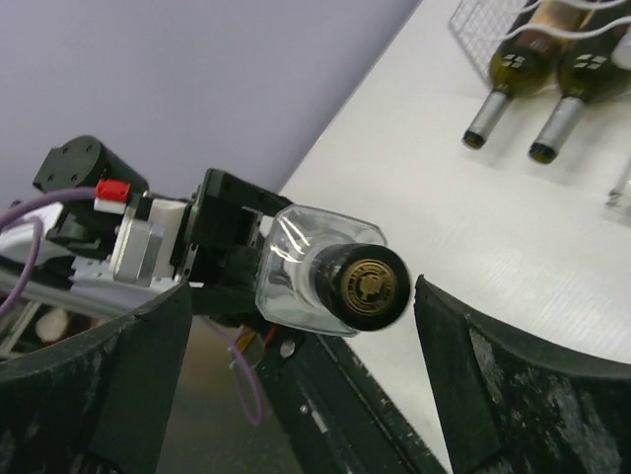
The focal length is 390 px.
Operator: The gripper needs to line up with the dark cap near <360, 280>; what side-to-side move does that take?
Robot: Around 2.0 cm right.
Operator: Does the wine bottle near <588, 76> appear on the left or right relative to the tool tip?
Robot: Easy: right.
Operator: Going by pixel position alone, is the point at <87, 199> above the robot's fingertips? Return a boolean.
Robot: True.
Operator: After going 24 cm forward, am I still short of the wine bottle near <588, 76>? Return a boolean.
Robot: True
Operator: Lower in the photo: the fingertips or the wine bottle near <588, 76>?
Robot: In the photo, the fingertips appear lower than the wine bottle near <588, 76>.
